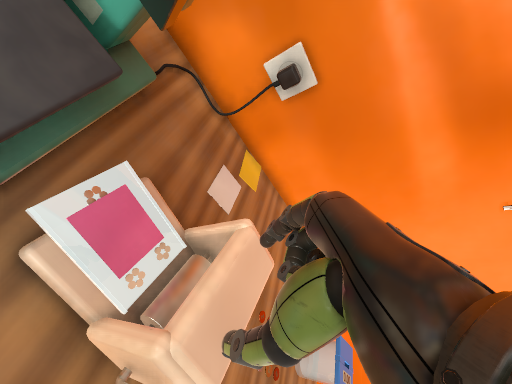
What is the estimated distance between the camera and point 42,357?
23.8cm

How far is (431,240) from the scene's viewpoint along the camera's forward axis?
69.4cm

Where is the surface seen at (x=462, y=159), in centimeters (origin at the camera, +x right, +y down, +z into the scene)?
(44.7, -7.0, 49.9)

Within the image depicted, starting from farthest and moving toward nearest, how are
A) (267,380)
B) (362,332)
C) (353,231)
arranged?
(267,380) → (353,231) → (362,332)

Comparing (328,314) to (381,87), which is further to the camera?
(381,87)

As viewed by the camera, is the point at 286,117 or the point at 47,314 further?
the point at 286,117

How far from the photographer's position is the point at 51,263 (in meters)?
0.232

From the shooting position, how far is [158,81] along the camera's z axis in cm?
43.1

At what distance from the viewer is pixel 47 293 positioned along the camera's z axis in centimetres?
25.1

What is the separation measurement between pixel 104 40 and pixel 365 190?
2.061ft

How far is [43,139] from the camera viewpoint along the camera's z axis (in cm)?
24.7

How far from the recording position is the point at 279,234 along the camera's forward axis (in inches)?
7.63

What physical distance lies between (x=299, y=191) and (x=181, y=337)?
1.839 feet

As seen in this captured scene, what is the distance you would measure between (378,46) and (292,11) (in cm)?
16.2

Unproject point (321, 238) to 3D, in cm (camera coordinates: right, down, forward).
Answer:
(3.2, 2.2, 11.1)

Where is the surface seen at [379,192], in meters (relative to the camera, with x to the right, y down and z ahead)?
(0.333, 0.001, 0.622)

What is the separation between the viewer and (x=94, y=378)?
268mm

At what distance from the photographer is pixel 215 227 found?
0.333 meters

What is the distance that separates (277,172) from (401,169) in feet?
1.020

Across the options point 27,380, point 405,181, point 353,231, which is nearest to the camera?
point 353,231

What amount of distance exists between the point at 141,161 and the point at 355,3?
428 mm

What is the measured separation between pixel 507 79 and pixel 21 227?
0.720 meters

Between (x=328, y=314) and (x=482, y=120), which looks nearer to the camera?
(x=328, y=314)
